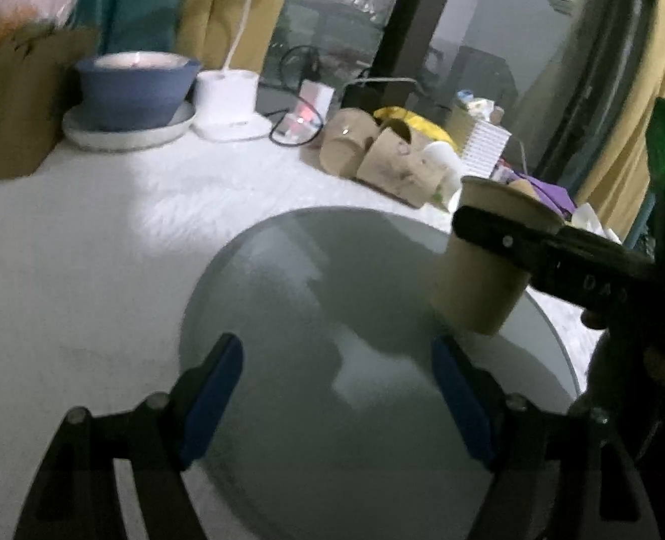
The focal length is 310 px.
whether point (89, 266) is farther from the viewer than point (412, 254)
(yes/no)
No.
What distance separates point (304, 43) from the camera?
About 46.6 cm.
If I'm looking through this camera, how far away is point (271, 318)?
About 17.3 cm.
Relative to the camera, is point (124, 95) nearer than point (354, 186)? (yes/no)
Yes.
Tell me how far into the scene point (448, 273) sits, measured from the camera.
About 17.2 cm.
